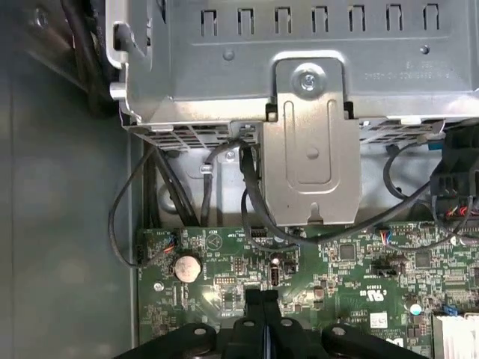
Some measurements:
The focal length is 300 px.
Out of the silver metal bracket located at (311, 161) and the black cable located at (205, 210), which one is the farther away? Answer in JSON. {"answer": "black cable"}
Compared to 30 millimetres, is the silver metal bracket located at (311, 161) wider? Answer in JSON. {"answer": true}
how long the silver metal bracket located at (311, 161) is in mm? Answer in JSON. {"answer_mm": 82}
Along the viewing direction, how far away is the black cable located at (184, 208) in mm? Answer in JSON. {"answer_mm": 239}
